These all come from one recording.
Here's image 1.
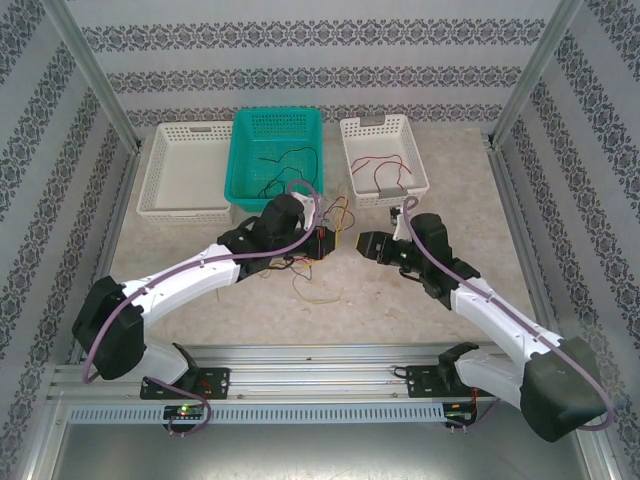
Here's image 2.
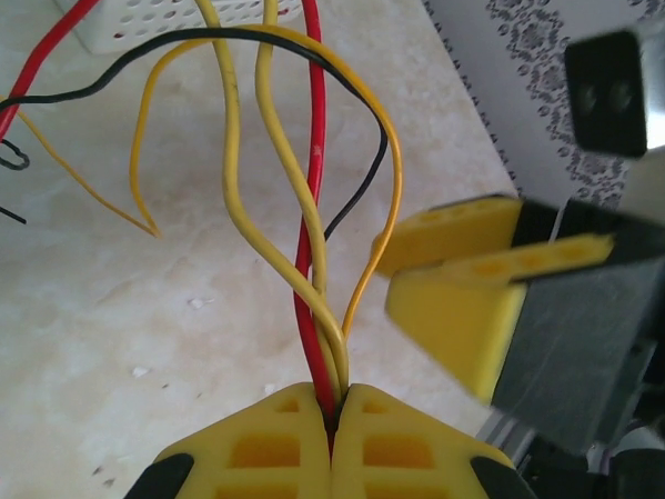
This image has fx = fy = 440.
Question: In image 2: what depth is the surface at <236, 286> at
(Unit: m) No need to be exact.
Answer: Roughly 0.29 metres

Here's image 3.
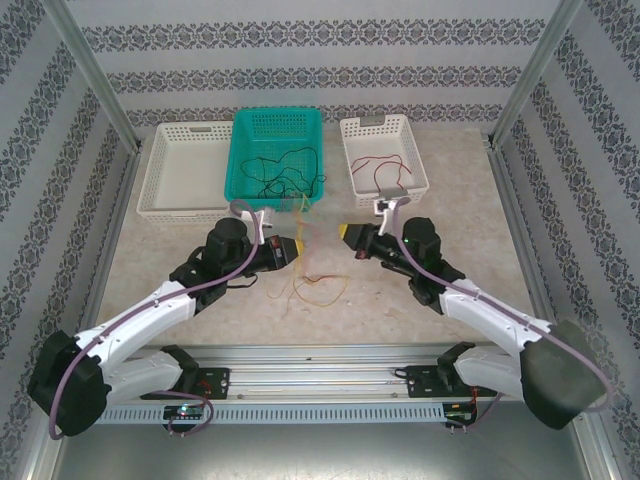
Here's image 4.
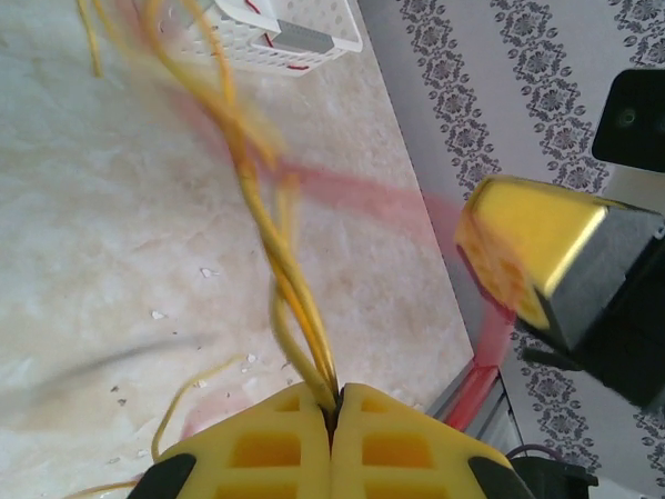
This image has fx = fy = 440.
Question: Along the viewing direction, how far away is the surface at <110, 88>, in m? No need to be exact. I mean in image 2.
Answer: Roughly 0.28 metres

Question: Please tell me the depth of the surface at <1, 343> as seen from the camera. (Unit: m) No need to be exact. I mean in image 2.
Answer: Roughly 0.21 metres

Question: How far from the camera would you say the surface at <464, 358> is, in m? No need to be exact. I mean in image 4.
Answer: Roughly 0.63 metres

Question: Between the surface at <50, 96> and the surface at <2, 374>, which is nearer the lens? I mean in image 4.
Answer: The surface at <2, 374>

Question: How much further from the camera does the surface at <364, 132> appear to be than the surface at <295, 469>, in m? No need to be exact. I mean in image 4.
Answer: Roughly 0.52 metres

